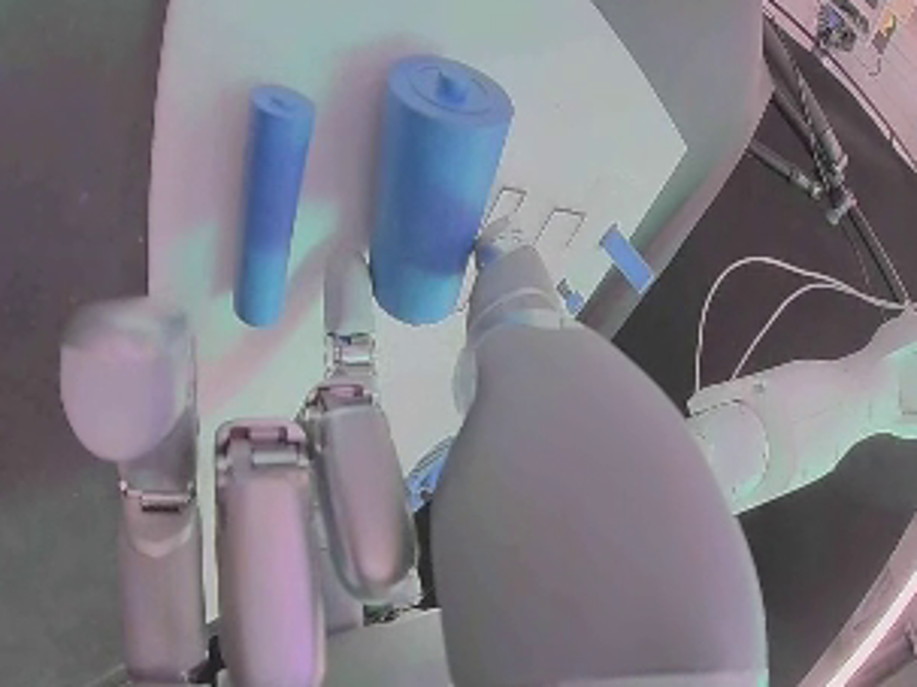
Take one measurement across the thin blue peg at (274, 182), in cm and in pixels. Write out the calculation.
Physical span ≈ 4.9 cm
Edge pixels: (262, 328), (283, 90)
Apparent span = √((283 - 262)² + (328 - 90)²) = 239 px
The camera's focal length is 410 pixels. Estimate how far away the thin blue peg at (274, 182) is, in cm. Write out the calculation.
Distance from the camera = focal length × physical span / apparent span = 410 × 4.9 / 239 = 8.4 cm
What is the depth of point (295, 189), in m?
0.084
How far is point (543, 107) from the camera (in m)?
0.144
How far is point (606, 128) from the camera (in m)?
0.185
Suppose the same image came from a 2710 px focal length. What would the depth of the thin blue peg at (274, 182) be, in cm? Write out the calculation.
Distance from the camera = focal length × physical span / apparent span = 2710 × 4.9 / 239 = 55.6 cm
